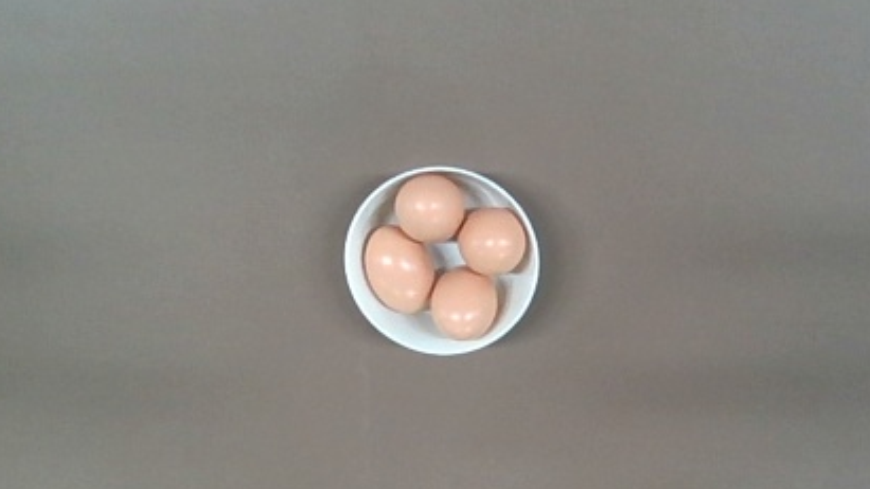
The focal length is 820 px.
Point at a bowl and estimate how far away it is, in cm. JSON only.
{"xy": [418, 333], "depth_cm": 52.3}
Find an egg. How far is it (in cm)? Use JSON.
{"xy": [399, 267], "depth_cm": 50.5}
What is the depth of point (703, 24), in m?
0.492
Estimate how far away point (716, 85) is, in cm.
50.5
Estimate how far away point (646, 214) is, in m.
0.534
